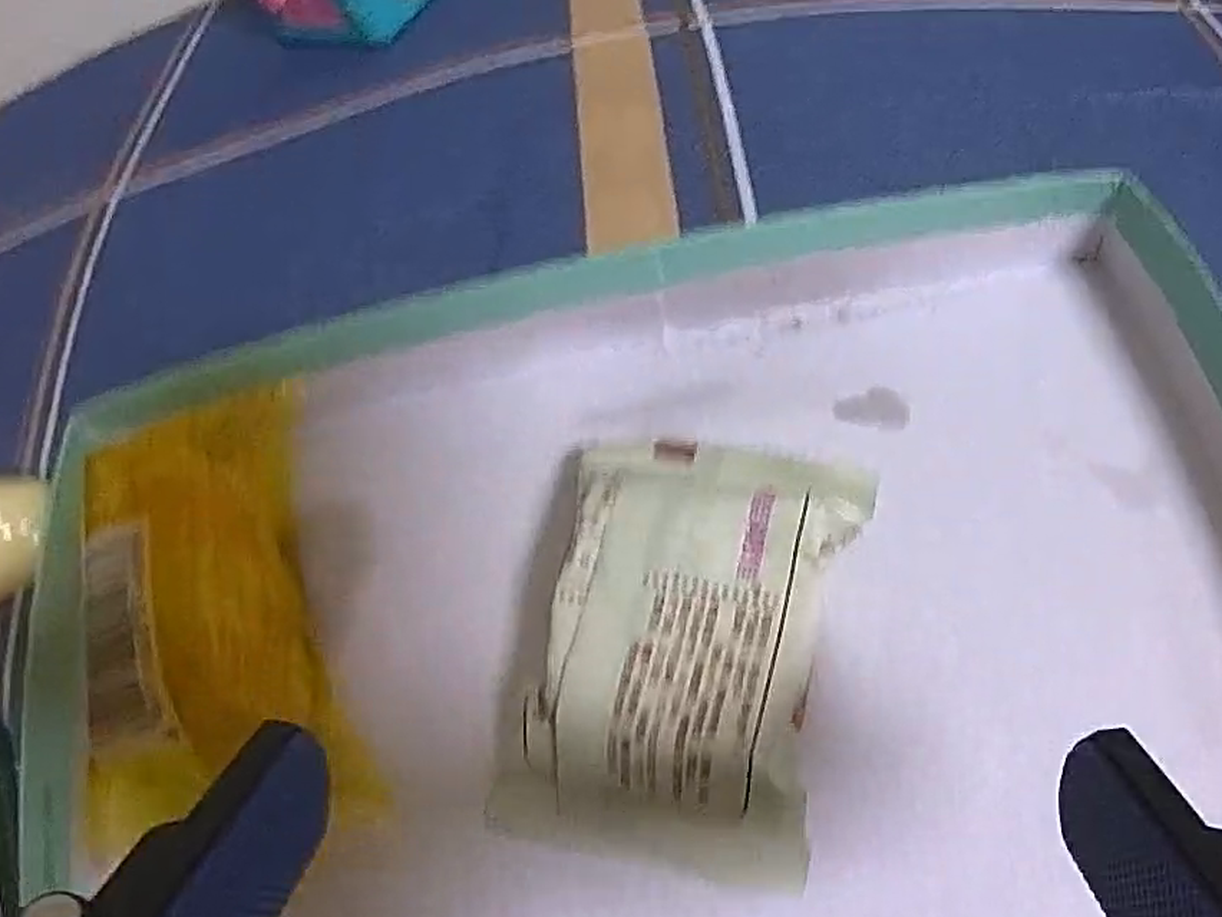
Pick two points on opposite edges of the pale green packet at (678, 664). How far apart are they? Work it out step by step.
Actual size ≈ 8.4 cm
Edges: (643, 850), (721, 445)
Size in the image = sqrt((721 - 643)^2 + (850 - 445)^2) = 412 px
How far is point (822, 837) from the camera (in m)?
0.161
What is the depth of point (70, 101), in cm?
34.7
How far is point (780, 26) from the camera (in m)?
0.276
